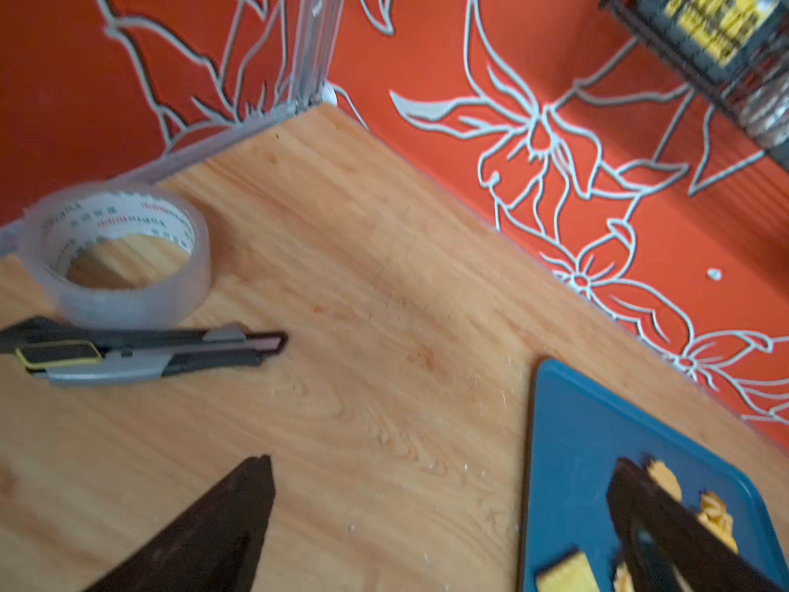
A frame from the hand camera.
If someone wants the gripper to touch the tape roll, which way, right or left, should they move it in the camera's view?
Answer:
Left
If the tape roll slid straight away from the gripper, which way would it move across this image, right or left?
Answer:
Left
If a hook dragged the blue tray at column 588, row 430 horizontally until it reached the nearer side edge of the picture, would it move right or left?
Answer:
Right
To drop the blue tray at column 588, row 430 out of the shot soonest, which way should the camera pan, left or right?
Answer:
Left
